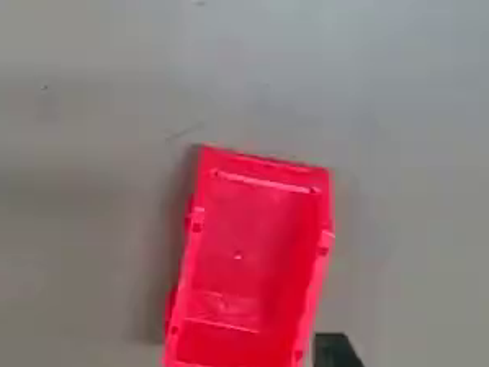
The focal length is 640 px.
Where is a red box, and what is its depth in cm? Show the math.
Location: (257, 225)
Edges: (183, 256), (322, 283)
Size in the image = √((322 − 183)² + (283 − 256)²) = 142 px
True size ≈ 11.2 cm
Depth = focal length × true size ÷ size in the image = 640 × 11.2 ÷ 142 = 50.5 cm
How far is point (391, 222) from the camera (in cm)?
56.7
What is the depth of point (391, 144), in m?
0.556
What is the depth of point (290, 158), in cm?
56.0
